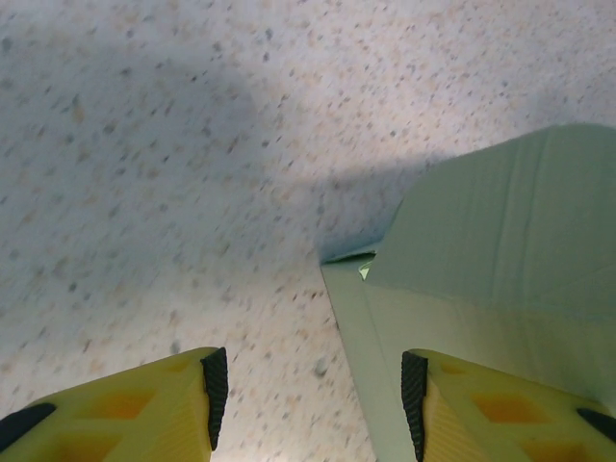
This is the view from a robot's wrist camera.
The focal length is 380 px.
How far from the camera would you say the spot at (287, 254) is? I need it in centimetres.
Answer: approximately 16.5cm
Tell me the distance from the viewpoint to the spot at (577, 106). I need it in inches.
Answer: approximately 11.4in
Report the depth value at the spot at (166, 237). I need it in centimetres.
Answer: approximately 14.3cm
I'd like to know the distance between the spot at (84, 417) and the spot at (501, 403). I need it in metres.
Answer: approximately 0.073m
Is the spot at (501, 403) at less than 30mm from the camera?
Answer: no
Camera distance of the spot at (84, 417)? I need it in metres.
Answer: approximately 0.061m
